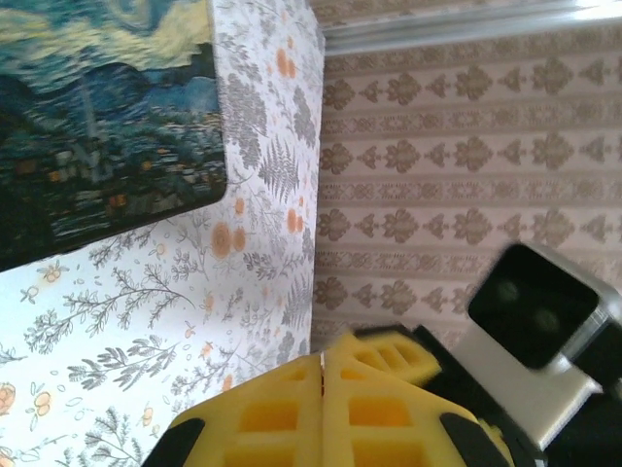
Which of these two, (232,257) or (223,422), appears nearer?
(223,422)

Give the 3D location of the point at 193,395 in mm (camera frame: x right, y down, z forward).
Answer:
(-117, 156, 364)

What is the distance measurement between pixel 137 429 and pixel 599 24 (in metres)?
0.927

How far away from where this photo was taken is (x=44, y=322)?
0.719 feet

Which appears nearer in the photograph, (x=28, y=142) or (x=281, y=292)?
(x=28, y=142)

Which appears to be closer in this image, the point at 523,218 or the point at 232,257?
the point at 232,257

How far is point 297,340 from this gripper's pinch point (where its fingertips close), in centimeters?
58.1

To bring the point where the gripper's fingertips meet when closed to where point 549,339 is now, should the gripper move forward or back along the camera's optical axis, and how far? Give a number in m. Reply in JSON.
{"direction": "forward", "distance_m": 0.053}

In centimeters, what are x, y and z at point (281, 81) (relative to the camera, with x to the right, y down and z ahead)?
(-4.9, -22.5, 55.7)

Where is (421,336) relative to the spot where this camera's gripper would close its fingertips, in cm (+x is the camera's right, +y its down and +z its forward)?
(4.7, 1.2, 7.8)

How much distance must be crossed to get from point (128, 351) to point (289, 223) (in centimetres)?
35.0

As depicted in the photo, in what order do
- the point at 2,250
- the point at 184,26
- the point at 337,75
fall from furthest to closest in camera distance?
the point at 337,75
the point at 184,26
the point at 2,250

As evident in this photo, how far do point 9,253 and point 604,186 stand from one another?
2.678 ft

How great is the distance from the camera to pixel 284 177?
578 mm

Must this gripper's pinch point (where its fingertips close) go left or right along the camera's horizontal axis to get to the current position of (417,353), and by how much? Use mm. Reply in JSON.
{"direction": "right", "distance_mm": 40}

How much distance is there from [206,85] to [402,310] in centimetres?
61.2

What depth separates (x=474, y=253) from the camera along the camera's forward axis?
709mm

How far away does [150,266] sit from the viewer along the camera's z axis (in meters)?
0.303

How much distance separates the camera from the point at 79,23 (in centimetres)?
14.1

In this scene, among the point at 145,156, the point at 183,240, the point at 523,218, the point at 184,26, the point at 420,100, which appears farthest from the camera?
the point at 420,100

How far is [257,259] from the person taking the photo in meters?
0.493

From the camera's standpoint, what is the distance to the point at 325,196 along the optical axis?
2.645 ft

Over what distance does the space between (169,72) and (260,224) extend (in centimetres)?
32.0

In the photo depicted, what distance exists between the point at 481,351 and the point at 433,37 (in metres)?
0.755

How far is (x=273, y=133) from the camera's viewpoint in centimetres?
53.7

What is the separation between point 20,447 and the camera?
0.208 m

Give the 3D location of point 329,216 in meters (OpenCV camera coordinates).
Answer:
(0.033, -0.037, 0.799)
